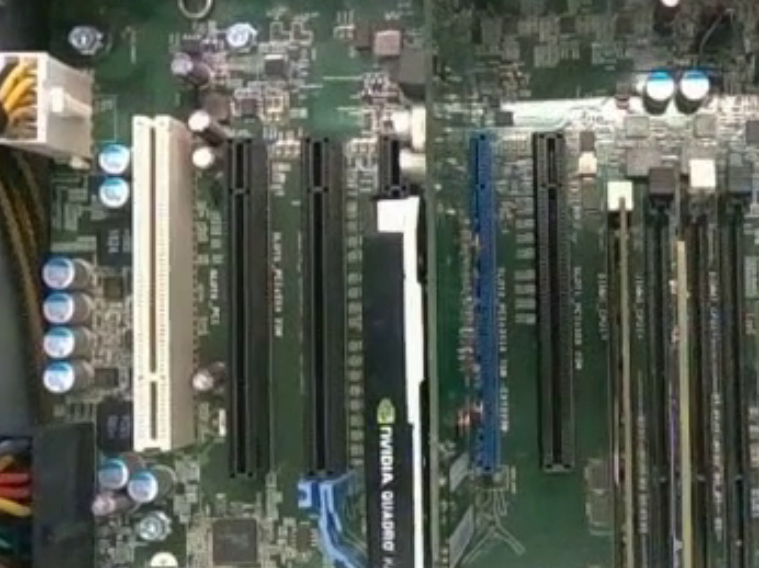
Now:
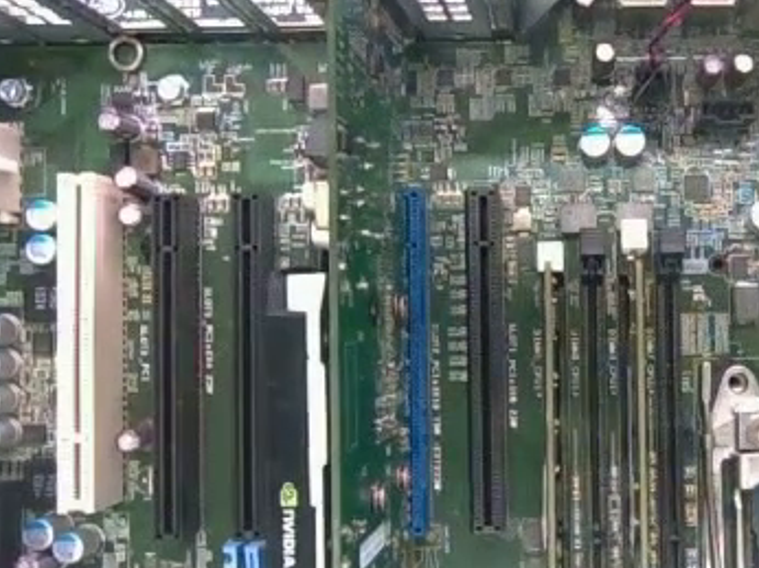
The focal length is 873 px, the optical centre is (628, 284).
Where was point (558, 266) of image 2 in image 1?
[629, 205]
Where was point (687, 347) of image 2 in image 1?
[750, 290]
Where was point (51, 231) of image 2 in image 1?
[125, 174]
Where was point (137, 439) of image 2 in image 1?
[210, 380]
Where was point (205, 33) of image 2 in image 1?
out of view
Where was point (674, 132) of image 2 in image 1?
[735, 79]
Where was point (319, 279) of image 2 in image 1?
[413, 202]
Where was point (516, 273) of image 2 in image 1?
[581, 217]
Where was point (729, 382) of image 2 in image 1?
out of view
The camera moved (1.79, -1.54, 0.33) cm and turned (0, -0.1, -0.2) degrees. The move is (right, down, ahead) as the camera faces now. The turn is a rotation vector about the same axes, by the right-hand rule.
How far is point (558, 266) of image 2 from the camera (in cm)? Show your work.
In image 1: (629, 205)
Lens distortion: small
With the camera's turn undone = (629, 205) rotated by (0, 0.1, 0.2) degrees = (631, 205)
Parallax in x = 631 - 558 = 73 px
Pixels from centre = 631 - 628 = 3 px
Depth = (focal length * move right - pixels from centre * move ahead) / parallax = (873 * 1.79 - 3 * 0.33) / 73 = (1562.67 - 0.99) / 73 = 1561.68 / 73 = 21.4 cm
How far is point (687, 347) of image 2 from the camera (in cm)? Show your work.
In image 1: (750, 290)
Lens distortion: small
With the camera's turn undone = (750, 290) rotated by (0, 0.1, 0.2) degrees = (752, 290)
Parallax in x = 752 - 687 = 65 px
Pixels from centre = 752 - 628 = 124 px
Depth = (focal length * move right - pixels from centre * move ahead) / parallax = (873 * 1.79 - 124 * 0.33) / 65 = (1562.67 - 40.92) / 65 = 1521.75 / 65 = 23.4 cm
